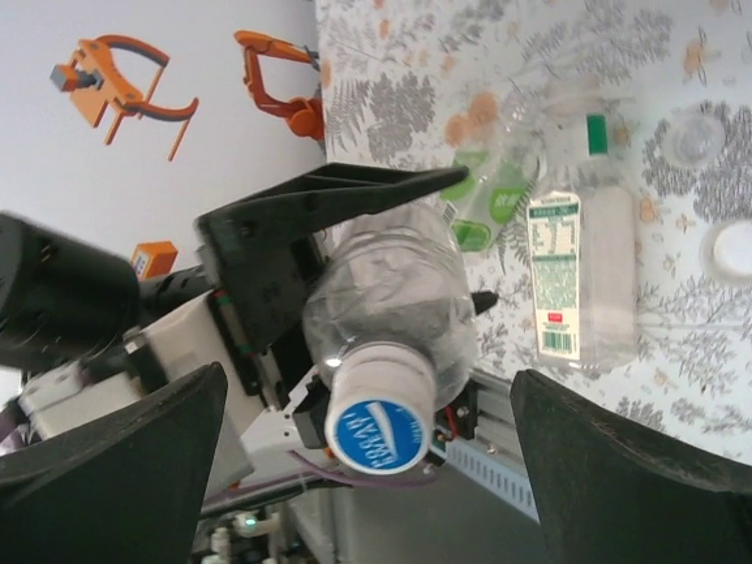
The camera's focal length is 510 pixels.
<question>For the sentence 'the labelled bottle near x=580, y=211 is ___ than the white bottle cap near x=379, y=416', which word would give a correct statement, smaller or bigger?</question>
<answer>Bigger.</answer>
<question>Would it be a mistake to describe the labelled bottle near x=580, y=211 as being to the right of the white bottle cap near x=379, y=416 in this photo?</question>
<answer>No.</answer>
<question>Suppose you set the white bottle cap near x=379, y=416 and the labelled bottle near x=580, y=211 one over the other. Which one could fully conceal the other beneath it, the labelled bottle near x=580, y=211 or the white bottle cap near x=379, y=416?</question>
<answer>The labelled bottle.</answer>
<question>If the labelled bottle near x=580, y=211 and the white bottle cap near x=379, y=416 traded places, would the labelled bottle near x=580, y=211 then be on the left or right of the white bottle cap near x=379, y=416 in the photo?</question>
<answer>Left.</answer>
<question>Would the white bottle cap near x=379, y=416 have a smaller row number than the labelled bottle near x=580, y=211 in an image array where row 0 is the top?</question>
<answer>No.</answer>
